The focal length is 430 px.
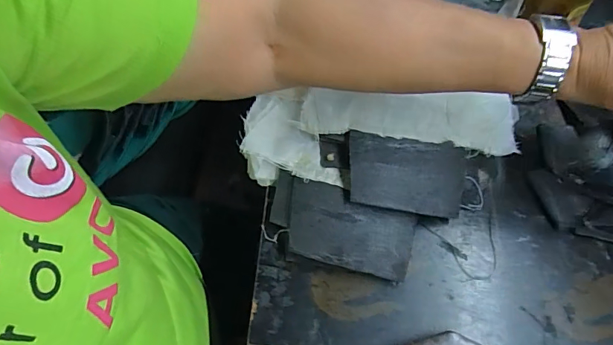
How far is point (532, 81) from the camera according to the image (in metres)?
0.285

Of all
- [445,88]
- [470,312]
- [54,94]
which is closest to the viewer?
[54,94]

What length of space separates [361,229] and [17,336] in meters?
0.243

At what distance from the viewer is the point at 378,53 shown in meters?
0.280

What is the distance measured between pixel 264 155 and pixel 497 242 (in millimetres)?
222

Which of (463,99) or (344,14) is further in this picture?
(463,99)

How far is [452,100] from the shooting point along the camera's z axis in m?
0.367

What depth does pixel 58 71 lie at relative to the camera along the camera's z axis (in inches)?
8.73

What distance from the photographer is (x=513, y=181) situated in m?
0.404

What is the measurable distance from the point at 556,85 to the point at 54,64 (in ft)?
0.983

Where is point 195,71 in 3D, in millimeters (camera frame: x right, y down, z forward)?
(-74, -67, 283)

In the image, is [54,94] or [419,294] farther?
[419,294]

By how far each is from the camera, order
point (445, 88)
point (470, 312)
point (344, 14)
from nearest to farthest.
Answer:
point (344, 14), point (445, 88), point (470, 312)

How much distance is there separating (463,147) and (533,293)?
5.39 inches

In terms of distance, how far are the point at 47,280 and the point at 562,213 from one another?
0.403m

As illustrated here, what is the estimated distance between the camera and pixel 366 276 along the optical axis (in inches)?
14.57

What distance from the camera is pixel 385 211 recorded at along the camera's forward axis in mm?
364

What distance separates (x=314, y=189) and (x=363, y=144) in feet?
0.188

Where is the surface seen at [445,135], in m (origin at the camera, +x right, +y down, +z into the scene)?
(0.123, -0.032, 0.376)

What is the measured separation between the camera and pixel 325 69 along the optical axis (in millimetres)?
294

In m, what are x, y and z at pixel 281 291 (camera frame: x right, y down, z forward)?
(-0.021, 0.100, 0.362)

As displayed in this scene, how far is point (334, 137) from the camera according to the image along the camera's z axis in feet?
1.227

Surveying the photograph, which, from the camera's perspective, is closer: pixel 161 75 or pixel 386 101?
pixel 161 75
